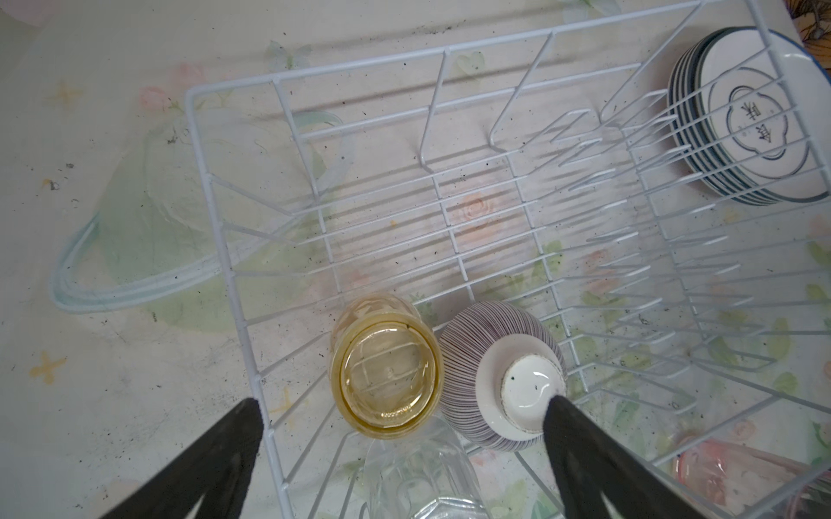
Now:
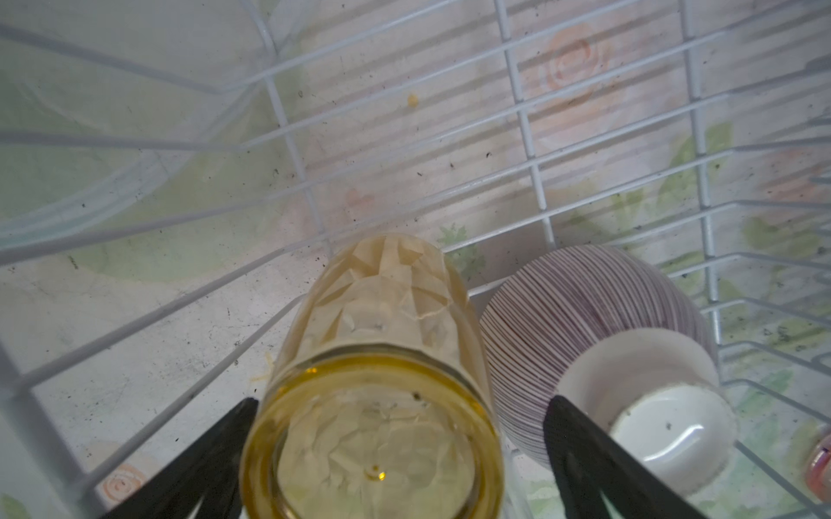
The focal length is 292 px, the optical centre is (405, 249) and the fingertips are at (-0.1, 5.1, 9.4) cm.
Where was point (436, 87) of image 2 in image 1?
[406, 217]
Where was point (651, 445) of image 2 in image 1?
[528, 399]
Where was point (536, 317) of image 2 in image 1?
[465, 335]
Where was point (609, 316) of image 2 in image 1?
[499, 329]
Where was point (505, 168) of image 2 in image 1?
[444, 258]
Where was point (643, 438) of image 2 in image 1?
[523, 394]
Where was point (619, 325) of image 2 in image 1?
[504, 333]
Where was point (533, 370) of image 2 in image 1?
[464, 364]
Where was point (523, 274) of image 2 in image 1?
[458, 316]
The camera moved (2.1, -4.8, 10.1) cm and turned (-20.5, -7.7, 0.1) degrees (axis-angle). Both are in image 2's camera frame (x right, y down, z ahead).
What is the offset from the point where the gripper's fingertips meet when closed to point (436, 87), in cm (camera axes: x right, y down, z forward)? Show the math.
Match in image 1: (406, 217)
Lens distortion: small, but non-square pixels can throw off triangulation
Depth ≈ 15.8 cm
Right of the camera ≈ 1.7 cm
Down from the camera ≈ -8.2 cm
Offset = (right, down, depth) - fingertips = (1.7, -8.2, 15.8) - (-0.1, 5.1, 9.4) = (1.8, -13.3, 6.4) cm
Between the fingers? no
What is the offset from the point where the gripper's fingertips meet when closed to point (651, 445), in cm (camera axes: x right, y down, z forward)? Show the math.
Match in image 1: (528, 399)
Lens distortion: small
Without the rotation = (528, 399) rotated by (20.5, 7.7, -0.1) degrees = (561, 288)
Shift in y = 288 - 445 = -157 px
Pixels from centre = 288 - 249 = 39 px
Depth = (focal length × move down - pixels from centre × move ahead) / shift = (292 × (-4.8) - 39 × 10.1) / (-157) = (-1401.6 - 393.9) / (-157) = -1795.5 / (-157) = 11.4 cm
Right of the camera ≈ 9.6 cm
Down from the camera ≈ 7.2 cm
Offset = (right, down, depth) - fingertips = (9.6, 7.2, 11.4) - (-0.1, 5.1, 9.4) = (9.7, 2.1, 2.0) cm
Between the fingers? no
